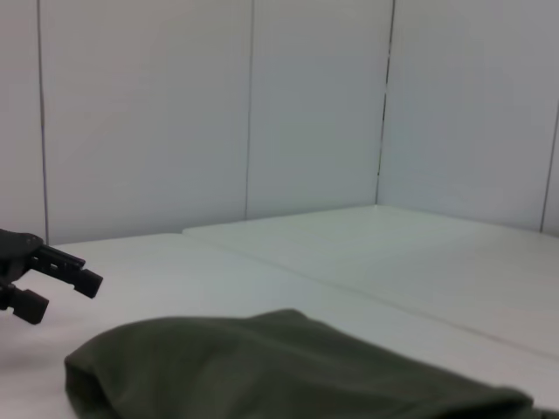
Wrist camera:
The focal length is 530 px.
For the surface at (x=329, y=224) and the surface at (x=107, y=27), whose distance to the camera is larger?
My answer is the surface at (x=329, y=224).
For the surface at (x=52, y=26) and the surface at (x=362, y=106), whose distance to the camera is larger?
My answer is the surface at (x=362, y=106).
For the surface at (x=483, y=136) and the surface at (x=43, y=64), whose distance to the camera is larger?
My answer is the surface at (x=483, y=136).
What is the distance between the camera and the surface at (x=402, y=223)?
Maybe 111.7 centimetres.
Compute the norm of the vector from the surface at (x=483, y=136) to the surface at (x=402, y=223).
That's roughly 25.1 centimetres.
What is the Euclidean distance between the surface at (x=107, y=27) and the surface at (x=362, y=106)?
Estimated: 61.6 centimetres.
